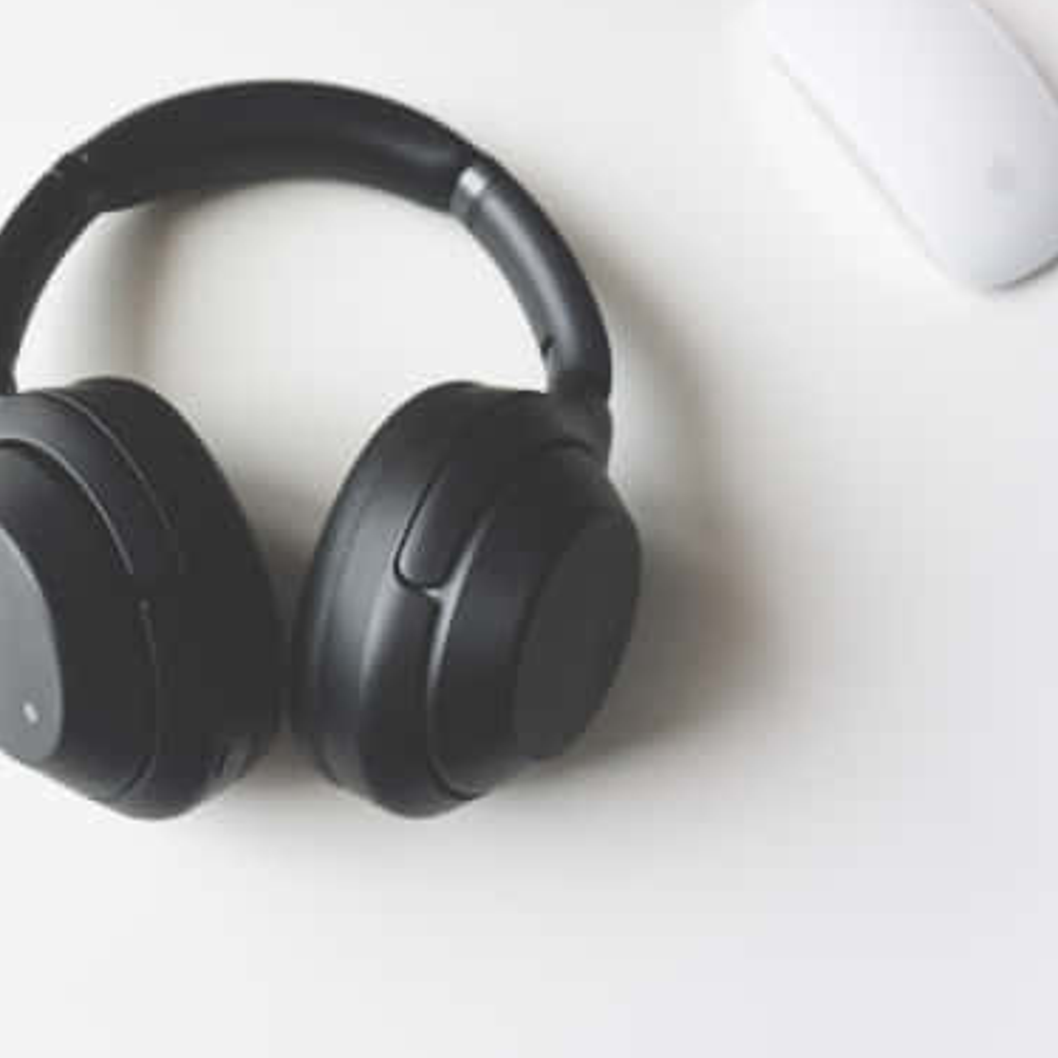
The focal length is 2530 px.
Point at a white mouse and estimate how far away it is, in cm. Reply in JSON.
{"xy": [934, 111], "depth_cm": 73.6}
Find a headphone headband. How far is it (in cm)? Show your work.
Position in the image: (264, 157)
Edge pixels: (15, 207), (553, 224)
Apparent size = sqrt((553 - 15)^2 + (224 - 207)^2) = 538 px
Physical size ≈ 15.3 cm
Depth = focal length * physical size / apparent size = 2530 * 15.3 / 538 = 71.9 cm
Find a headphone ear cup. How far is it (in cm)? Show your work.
Position in the image: (196, 601)
Edge pixels: (151, 391), (230, 782)
Apparent size = sqrt((230 - 151)^2 + (782 - 391)^2) = 399 px
Physical size ≈ 10.5 cm
Depth = focal length * physical size / apparent size = 2530 * 10.5 / 399 = 66.6 cm
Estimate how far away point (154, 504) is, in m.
0.657
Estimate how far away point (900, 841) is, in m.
0.715
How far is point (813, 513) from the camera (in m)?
0.735
